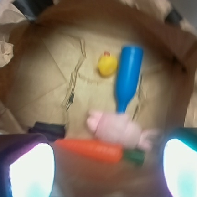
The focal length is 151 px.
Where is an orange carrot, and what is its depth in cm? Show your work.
Position in the image: (95, 151)
Endpoints: (56, 140), (122, 156)
Span in pixels = √((122 - 56)² + (156 - 140)²) = 68 px
Real span ≈ 9.2 cm
Depth = focal length × real span / span in pixels = 151 × 9.2 / 68 = 20.4 cm
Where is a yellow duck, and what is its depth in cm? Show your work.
Position in the image: (106, 64)
Endpoints: (102, 76), (111, 55)
Span in pixels = √((111 - 102)² + (76 - 55)²) = 23 px
Real span ≈ 3.5 cm
Depth = focal length × real span / span in pixels = 151 × 3.5 / 23 = 23.0 cm
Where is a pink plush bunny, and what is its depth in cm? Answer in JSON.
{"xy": [118, 129], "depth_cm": 19.1}
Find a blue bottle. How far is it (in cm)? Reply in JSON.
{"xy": [127, 76], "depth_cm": 21.2}
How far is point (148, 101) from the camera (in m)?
0.234
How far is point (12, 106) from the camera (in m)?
0.213
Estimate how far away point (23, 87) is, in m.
0.217
